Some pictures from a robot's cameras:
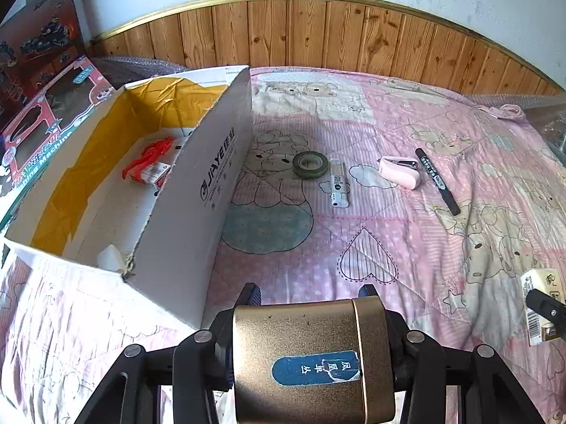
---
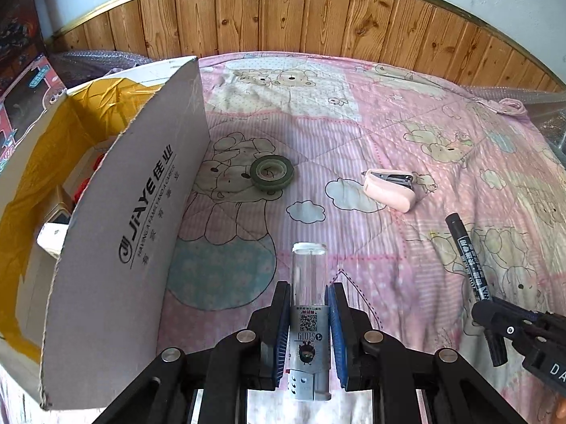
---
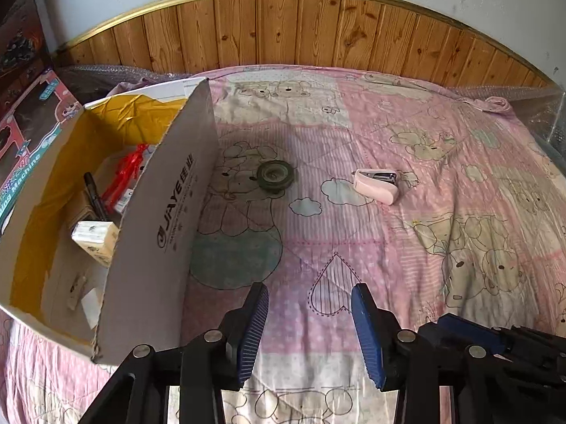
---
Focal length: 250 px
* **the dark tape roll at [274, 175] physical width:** 2.0in
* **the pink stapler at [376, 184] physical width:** 2.2in
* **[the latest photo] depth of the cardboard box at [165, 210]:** 7.1in
